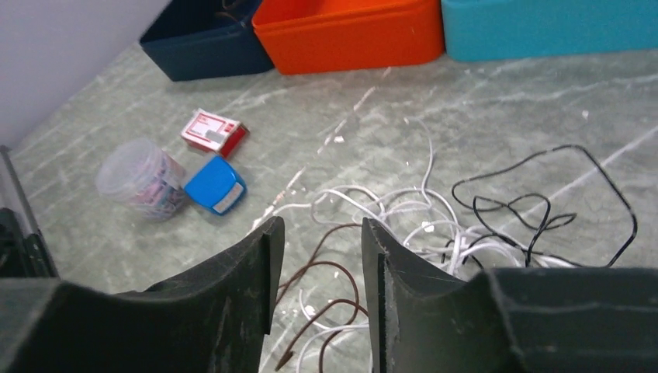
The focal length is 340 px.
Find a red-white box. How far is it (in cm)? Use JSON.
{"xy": [213, 134], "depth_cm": 33.1}
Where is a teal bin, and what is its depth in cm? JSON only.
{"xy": [494, 29], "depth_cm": 25.5}
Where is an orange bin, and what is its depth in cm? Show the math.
Position in the image: (320, 35)
Opposite edges: (258, 37), (442, 37)
Apparent size = 442 - 258 = 184 px
Actual size ≈ 17.5 cm
Depth = focal length × actual size / apparent size = 340 × 17.5 / 184 = 32.3 cm
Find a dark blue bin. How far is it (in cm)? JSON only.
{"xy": [199, 43], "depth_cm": 37.4}
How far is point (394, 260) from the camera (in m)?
0.09
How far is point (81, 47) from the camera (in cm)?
55.7
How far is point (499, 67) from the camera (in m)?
0.27
